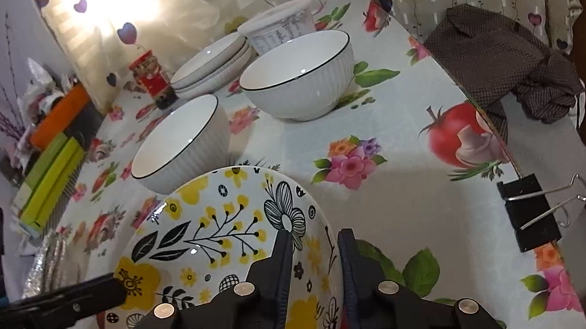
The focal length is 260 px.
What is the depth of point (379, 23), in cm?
32.6
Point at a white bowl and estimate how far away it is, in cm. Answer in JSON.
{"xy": [301, 78], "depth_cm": 20.0}
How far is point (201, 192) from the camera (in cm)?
18.3
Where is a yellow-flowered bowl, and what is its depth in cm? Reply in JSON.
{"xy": [199, 244], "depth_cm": 18.8}
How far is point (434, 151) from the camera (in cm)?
18.2
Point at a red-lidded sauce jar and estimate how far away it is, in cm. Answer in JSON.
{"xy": [148, 74], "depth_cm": 46.1}
